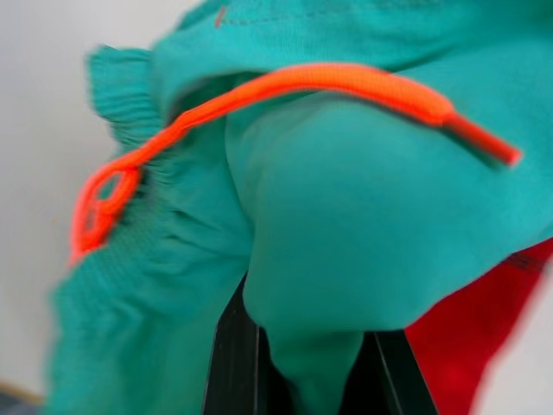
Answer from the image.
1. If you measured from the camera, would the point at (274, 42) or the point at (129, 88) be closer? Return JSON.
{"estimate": "point at (274, 42)"}
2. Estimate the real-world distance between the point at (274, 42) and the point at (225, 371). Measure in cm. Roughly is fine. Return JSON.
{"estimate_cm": 7}
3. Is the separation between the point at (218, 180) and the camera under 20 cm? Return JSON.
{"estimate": true}
